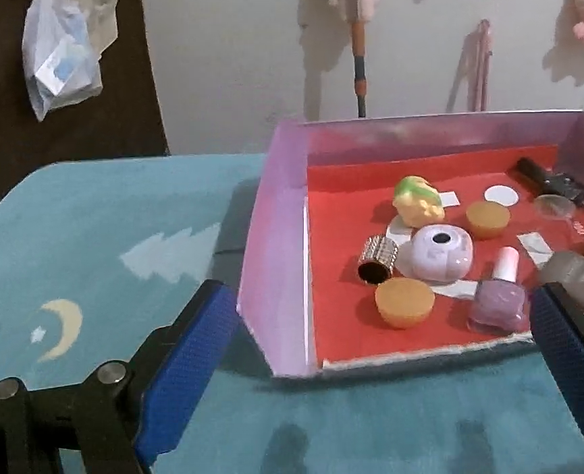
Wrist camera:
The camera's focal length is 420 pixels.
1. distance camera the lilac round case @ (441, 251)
Roughly 27.3 centimeters from the viewpoint.
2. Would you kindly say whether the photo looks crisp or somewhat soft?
The photo looks somewhat soft, with fine details blurred.
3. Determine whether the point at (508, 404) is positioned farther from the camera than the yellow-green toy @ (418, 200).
No.
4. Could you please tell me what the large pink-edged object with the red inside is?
It is an open box or tray holding several small items.
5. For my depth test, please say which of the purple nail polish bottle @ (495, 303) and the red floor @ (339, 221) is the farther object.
The red floor.
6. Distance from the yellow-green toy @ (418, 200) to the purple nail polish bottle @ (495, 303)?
11.1 centimeters
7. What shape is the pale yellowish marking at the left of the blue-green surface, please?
A crescent moon
